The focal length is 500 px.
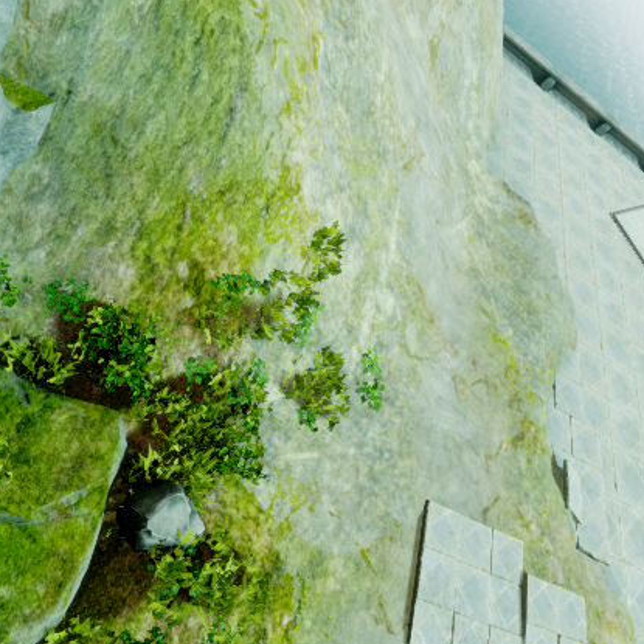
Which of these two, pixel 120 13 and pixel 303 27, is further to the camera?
pixel 303 27

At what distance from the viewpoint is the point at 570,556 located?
1051 cm

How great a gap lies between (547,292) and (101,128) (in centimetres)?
1261

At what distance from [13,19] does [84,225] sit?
2.32 meters

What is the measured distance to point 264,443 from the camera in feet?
26.7

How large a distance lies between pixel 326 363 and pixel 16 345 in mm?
4752

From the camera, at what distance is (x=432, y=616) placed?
843 cm

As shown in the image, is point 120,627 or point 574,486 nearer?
point 120,627

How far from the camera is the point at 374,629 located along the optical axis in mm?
8067

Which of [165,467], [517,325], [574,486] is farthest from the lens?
[517,325]

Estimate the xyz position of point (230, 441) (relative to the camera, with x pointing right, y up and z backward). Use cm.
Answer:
(-132, -173, -751)

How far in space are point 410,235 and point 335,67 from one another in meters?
4.22

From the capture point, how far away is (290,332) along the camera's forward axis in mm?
8457

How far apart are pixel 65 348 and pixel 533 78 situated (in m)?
23.1

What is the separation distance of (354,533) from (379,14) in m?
9.73

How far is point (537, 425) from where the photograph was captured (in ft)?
38.7

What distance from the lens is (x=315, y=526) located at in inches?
320

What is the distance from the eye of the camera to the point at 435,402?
10472 mm

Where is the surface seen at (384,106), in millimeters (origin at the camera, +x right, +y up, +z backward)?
(1277, 4395, -9769)

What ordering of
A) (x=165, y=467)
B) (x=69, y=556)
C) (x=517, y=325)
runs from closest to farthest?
(x=69, y=556)
(x=165, y=467)
(x=517, y=325)

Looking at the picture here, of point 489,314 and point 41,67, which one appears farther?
point 489,314

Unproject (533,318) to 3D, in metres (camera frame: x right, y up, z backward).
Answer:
(5.87, 0.11, -13.43)

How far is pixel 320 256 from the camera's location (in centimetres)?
847
